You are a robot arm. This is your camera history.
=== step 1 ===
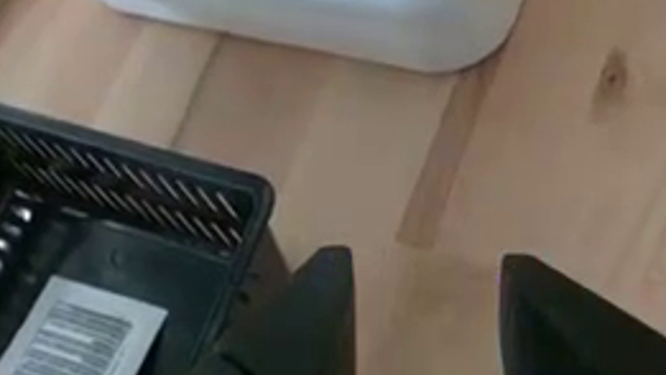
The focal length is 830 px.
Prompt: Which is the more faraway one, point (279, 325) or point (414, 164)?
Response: point (414, 164)

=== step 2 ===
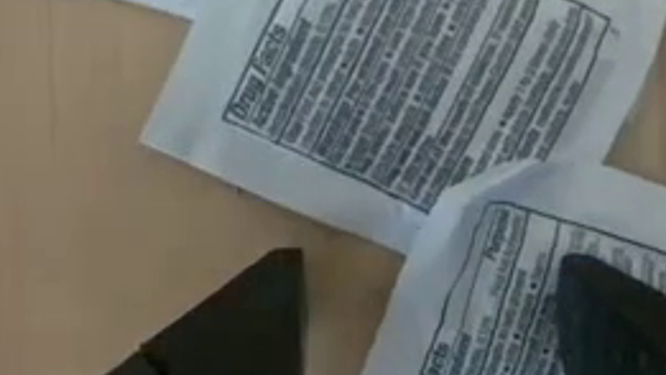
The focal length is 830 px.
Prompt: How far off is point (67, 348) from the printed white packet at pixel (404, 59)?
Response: 5.9 cm

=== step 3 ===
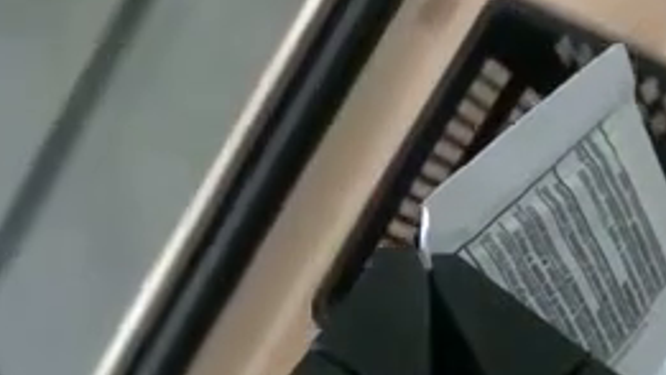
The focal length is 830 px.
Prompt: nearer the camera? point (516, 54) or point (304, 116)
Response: point (516, 54)

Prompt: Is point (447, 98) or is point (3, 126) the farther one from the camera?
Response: point (3, 126)

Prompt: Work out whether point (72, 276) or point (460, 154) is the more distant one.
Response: point (72, 276)

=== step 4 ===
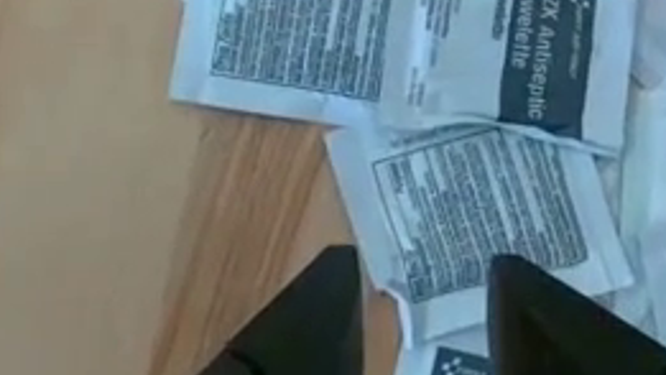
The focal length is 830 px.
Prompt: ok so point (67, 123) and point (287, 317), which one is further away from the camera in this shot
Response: point (67, 123)

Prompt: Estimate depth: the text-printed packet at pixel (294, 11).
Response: 18.3 cm

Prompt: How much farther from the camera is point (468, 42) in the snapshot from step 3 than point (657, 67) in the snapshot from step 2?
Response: 12.0 cm

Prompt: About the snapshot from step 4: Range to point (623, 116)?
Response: 18.5 cm

